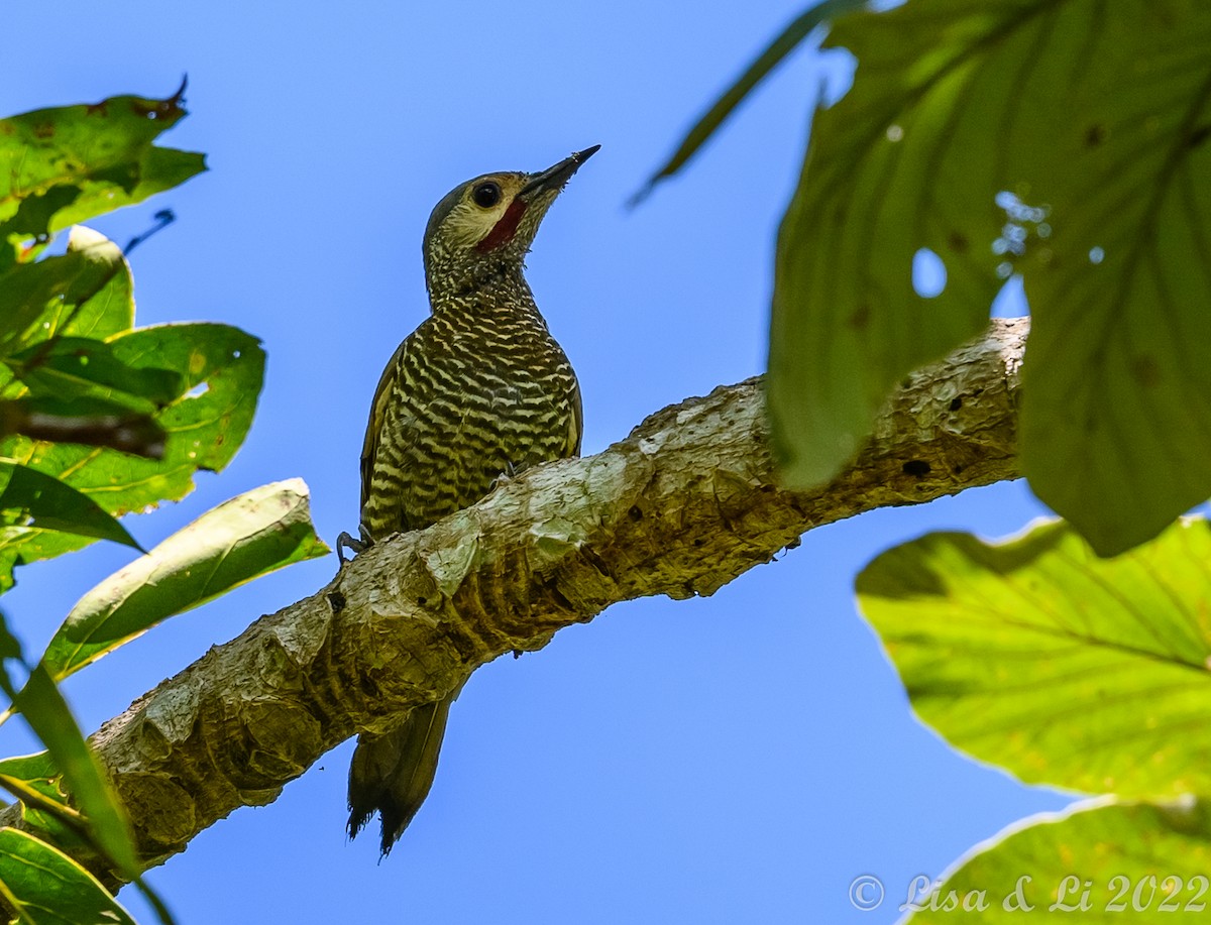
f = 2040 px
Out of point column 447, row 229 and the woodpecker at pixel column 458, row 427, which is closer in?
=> The woodpecker at pixel column 458, row 427
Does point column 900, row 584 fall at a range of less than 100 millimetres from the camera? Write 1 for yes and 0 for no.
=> 0
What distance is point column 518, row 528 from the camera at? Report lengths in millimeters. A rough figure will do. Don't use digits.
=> Four hundred seventy-three millimetres
